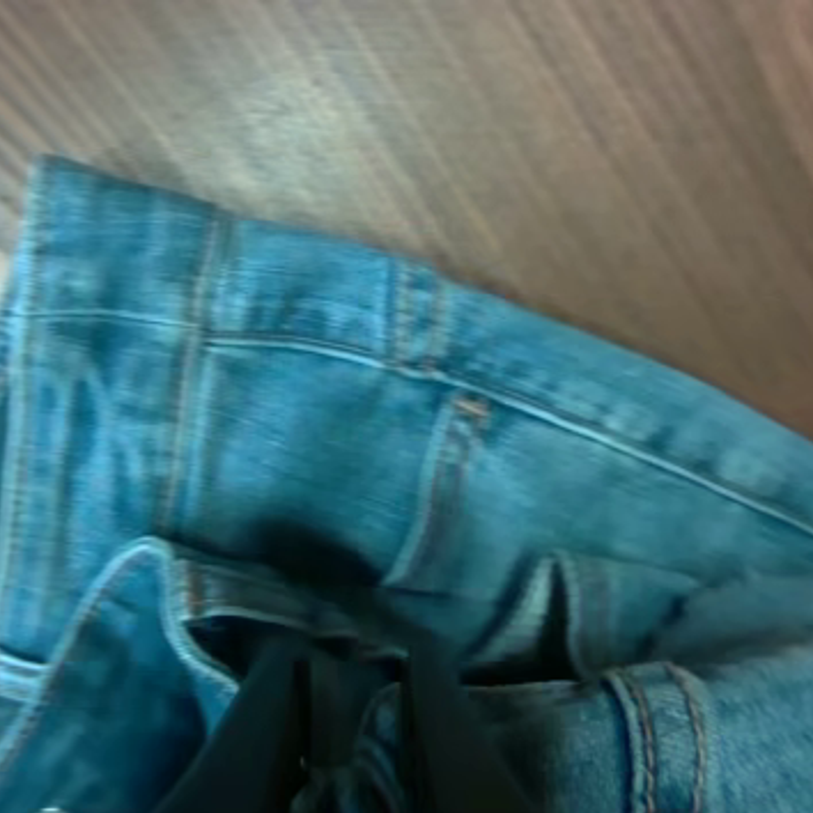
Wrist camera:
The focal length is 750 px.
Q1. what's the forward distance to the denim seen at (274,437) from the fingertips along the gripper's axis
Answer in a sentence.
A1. Only counting the approach direction, the denim seen at (274,437) is forward of the fingertip plane by 0.089 metres.

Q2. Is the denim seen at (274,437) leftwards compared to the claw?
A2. Yes

